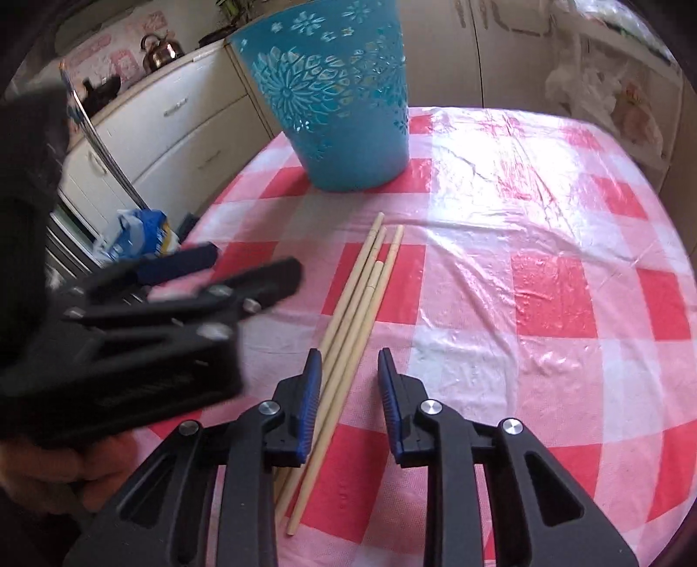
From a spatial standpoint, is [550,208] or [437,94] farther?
[437,94]

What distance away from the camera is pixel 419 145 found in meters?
0.237

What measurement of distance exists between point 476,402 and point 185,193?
4.392 ft

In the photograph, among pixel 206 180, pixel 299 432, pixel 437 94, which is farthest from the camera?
pixel 206 180

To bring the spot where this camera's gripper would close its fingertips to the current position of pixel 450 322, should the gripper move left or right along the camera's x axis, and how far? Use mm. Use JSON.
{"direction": "right", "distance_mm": 51}

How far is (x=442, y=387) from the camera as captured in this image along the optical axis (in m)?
0.115

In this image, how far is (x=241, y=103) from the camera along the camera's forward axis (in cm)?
105.9

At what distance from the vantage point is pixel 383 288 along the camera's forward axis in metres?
0.154

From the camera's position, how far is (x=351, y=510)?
0.092 metres

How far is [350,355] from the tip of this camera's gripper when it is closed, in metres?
0.008

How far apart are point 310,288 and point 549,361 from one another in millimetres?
145

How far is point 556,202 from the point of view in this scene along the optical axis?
0.505ft

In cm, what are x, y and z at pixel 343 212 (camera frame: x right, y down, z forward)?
(-0.5, -6.2, 20.2)

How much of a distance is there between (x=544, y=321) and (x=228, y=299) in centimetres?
14.8

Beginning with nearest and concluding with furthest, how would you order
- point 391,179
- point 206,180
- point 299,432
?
point 299,432, point 391,179, point 206,180

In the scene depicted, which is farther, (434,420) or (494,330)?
(494,330)

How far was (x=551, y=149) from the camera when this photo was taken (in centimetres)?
18.9

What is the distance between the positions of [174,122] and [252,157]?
1.689ft

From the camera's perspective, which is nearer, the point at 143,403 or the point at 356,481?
the point at 143,403

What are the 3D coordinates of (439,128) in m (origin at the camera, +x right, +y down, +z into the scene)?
(0.100, -0.183, 0.250)

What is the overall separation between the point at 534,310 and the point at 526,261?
3.4 centimetres

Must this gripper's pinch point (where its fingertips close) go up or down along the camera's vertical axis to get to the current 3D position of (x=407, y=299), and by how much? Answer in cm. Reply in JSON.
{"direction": "up", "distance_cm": 3.2}

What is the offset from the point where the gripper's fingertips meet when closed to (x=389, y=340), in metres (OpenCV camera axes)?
(0.019, -0.012, 0.007)

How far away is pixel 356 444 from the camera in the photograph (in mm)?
111

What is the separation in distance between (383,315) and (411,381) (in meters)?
0.054

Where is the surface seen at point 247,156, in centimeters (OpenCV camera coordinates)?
(-55.6, -73.2, 124.1)

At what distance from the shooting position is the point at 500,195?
17.2cm
